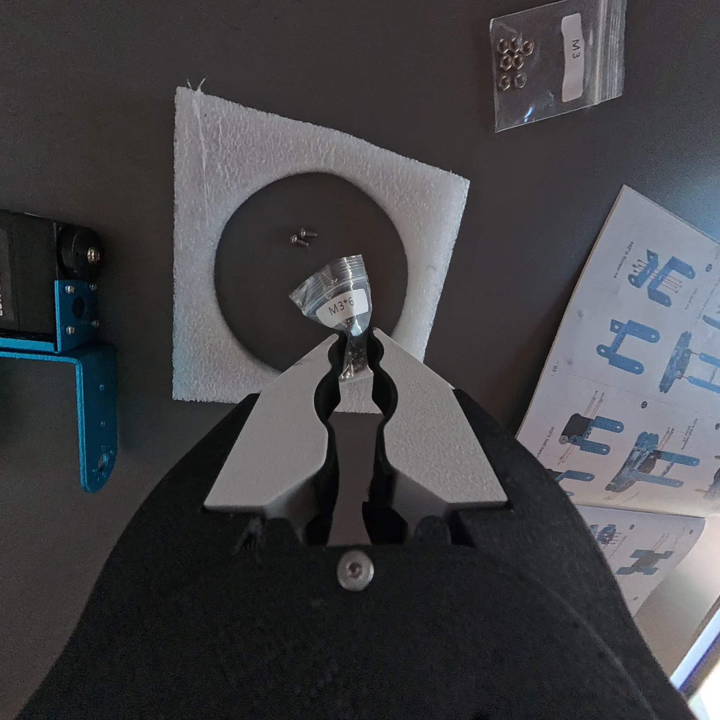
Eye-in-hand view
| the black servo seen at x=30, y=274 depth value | 10.3 cm |
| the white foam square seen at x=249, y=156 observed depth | 11.5 cm |
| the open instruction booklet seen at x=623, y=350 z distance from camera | 19.7 cm |
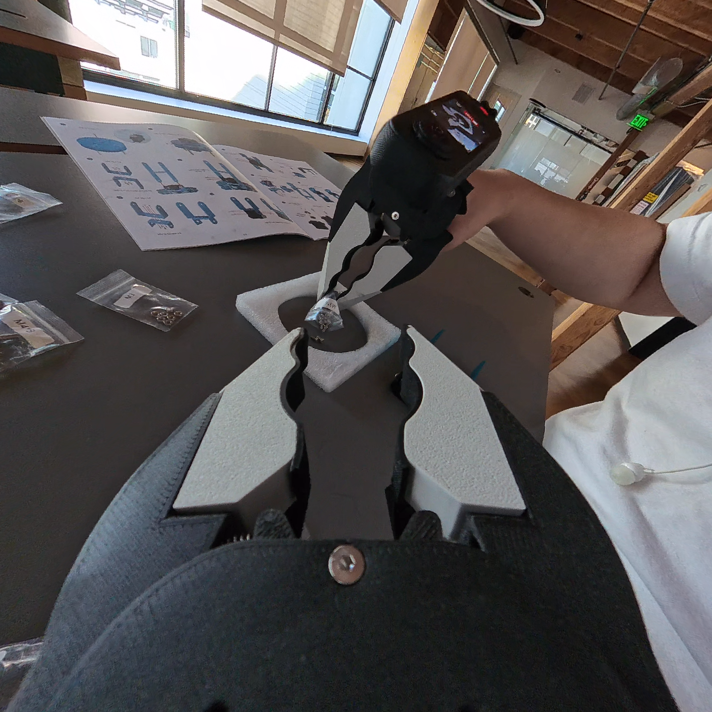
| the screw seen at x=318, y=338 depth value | 27.5 cm |
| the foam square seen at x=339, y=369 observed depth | 24.4 cm |
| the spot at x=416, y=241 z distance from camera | 24.0 cm |
